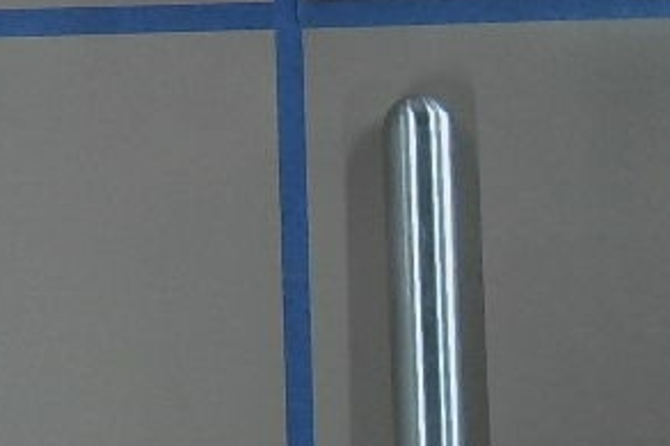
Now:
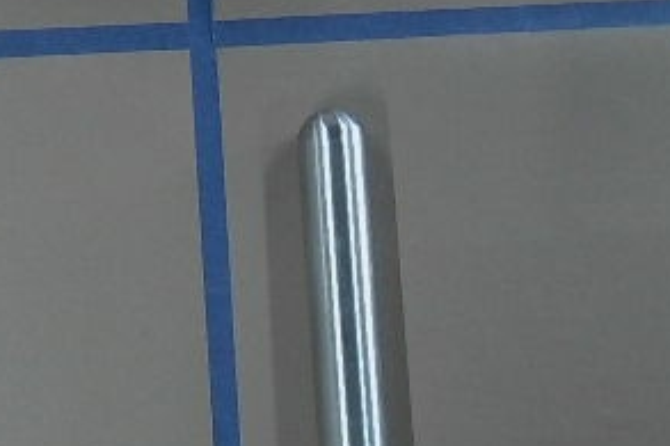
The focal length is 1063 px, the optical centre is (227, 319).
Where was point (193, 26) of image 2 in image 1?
[279, 6]
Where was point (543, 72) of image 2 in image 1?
[638, 61]
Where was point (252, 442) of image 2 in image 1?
[326, 432]
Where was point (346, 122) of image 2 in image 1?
[434, 109]
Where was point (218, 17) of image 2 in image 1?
out of view
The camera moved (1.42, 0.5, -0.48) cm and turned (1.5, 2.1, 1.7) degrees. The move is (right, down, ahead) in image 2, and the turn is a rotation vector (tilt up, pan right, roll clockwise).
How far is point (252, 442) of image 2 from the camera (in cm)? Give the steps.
Match in image 1: (326, 432)
Lens distortion: small
With the camera's turn undone = (326, 432) rotated by (-1.5, -2.1, -1.7) degrees = (291, 457)
Shift in x = 291 - 252 = 39 px
Pixels from centre = 291 - 227 = 64 px
Depth = (focal length * move right - pixels from centre * move ahead) / shift = (1063 * 1.42 - 64 * (-0.48)) / 39 = (1509.46 - (-30.72)) / 39 = 1540.18 / 39 = 39.5 cm
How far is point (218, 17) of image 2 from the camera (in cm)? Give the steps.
Match in image 1: out of view, so can't triangulate
Depth by eye: about 38.7 cm
